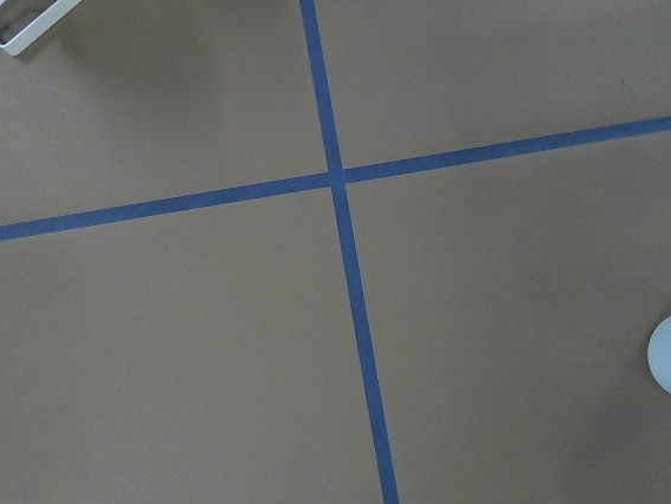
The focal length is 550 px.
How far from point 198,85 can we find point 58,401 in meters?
0.233

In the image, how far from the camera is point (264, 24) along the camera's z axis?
1.236 ft

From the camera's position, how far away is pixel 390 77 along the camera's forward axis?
377mm

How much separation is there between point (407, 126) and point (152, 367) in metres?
0.236

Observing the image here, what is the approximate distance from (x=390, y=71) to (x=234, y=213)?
0.144m

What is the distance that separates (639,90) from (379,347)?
0.822ft

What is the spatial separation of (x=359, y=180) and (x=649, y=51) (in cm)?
21.9

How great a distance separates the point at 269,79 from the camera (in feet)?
1.230

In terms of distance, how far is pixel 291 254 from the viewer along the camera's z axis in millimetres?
369

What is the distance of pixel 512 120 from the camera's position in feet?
1.238

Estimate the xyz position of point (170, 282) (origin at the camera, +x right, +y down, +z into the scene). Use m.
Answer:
(-0.111, 0.021, 0.366)

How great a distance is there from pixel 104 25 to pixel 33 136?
0.296 feet

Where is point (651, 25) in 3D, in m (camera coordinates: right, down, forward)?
(0.218, -0.156, 0.383)

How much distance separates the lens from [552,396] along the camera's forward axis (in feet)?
1.211

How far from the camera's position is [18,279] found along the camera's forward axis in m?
0.364

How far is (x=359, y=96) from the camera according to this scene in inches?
14.78

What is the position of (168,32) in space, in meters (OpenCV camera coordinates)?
(-0.115, -0.151, 0.375)

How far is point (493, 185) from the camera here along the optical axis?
14.75 inches
